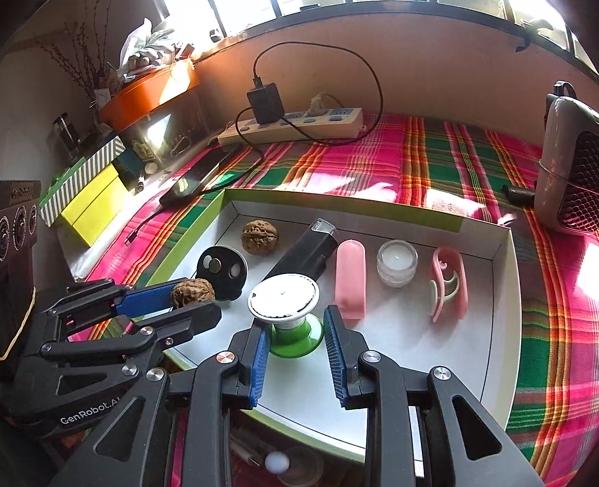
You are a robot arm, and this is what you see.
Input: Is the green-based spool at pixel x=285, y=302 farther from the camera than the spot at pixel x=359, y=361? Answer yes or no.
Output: yes
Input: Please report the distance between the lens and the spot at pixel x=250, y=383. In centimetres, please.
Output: approximately 6.9 centimetres
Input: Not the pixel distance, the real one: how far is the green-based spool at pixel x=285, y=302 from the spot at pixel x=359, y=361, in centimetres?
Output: approximately 4.2 centimetres
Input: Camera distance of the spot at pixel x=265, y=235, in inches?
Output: approximately 7.0 inches
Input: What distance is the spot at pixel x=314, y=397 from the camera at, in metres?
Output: approximately 0.112 metres
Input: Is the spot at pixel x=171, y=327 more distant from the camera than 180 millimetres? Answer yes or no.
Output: no
